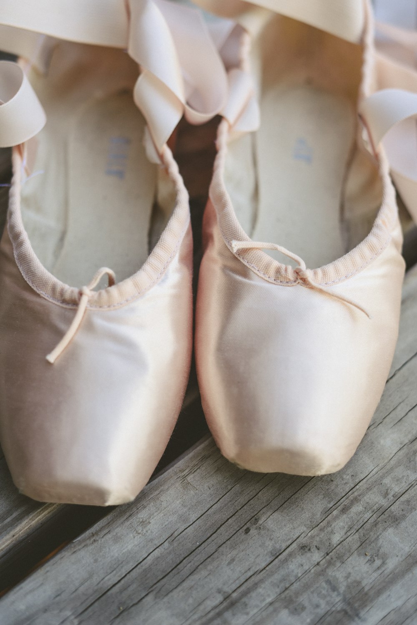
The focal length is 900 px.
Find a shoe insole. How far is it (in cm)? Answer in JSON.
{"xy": [89, 168], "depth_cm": 43.4}
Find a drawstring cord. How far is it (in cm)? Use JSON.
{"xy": [297, 270], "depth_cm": 34.3}
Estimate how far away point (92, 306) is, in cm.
33.8
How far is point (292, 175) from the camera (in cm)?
43.5
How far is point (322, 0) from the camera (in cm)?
41.2
